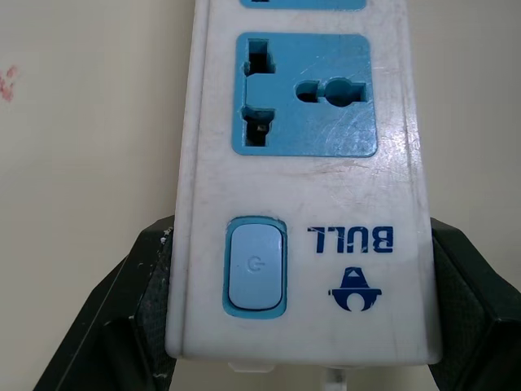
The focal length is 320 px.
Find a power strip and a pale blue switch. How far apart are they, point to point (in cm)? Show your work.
Power strip: pixel (303, 258), depth ≈ 7.1 cm
Pale blue switch: pixel (256, 248), depth ≈ 7.1 cm
Gap in the image plane ≈ 1.1 cm
Depth gap = 7.1 - 7.1 = 0.0 cm
Total distance = √(gap in the image plane² + depth gap²) = √(1.1² + 0.0²) = 1.1 cm
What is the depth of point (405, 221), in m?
0.072
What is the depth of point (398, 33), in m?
0.085
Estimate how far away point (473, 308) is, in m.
0.060
